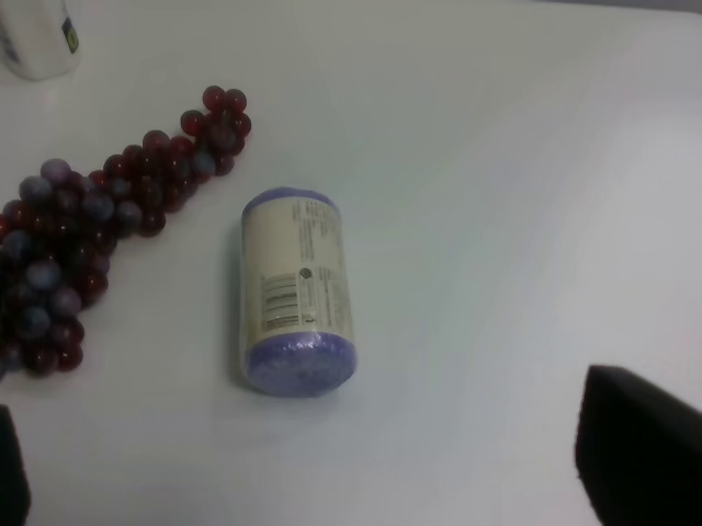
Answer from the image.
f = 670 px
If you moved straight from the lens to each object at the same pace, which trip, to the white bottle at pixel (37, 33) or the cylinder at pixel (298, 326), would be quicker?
the cylinder
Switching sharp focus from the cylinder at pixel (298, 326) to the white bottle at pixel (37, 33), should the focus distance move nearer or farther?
farther
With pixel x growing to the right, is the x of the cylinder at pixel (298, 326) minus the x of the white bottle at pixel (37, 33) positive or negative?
positive
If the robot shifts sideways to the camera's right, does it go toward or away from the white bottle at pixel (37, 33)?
away from
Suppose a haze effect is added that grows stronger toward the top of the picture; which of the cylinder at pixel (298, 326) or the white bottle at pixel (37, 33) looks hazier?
the white bottle
